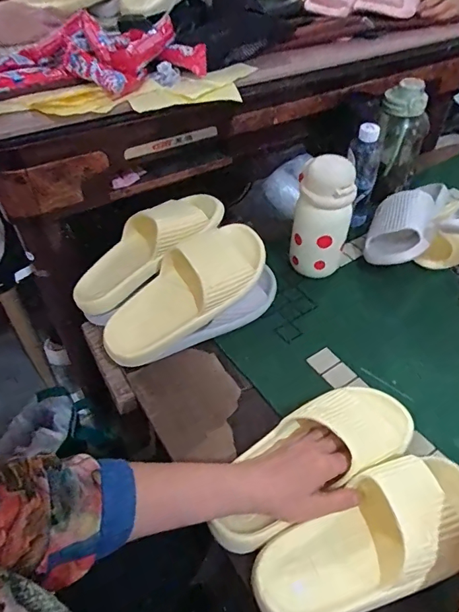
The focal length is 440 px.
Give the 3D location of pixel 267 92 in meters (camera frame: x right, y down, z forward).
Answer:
(0.058, -0.329, 0.665)

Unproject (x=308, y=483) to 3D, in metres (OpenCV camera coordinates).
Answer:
(0.076, 0.171, 0.425)

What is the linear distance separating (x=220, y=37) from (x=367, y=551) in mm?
700

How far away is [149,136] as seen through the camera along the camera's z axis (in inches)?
23.05

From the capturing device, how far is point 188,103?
575 millimetres

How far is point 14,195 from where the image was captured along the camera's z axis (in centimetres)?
55.8

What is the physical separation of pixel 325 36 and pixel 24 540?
2.716 feet

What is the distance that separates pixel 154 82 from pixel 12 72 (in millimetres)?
174

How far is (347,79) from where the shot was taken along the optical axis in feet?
2.46

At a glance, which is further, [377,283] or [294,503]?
[377,283]

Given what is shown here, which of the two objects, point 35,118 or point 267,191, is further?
point 267,191

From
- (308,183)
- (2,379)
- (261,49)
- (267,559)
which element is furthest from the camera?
(2,379)

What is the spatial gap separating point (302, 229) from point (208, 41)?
31.5 centimetres

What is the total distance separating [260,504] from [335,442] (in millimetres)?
103

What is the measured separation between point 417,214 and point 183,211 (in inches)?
14.63

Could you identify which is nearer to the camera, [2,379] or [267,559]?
[267,559]

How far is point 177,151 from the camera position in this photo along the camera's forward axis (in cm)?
63.8

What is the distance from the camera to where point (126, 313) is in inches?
22.73

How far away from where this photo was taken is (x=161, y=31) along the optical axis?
0.58 meters

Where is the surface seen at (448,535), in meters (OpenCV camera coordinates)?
(0.200, 0.208, 0.401)

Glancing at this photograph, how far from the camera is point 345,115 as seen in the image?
0.80 m

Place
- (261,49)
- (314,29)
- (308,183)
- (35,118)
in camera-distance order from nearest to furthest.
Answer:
(35,118) < (308,183) < (261,49) < (314,29)

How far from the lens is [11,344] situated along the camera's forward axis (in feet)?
4.06
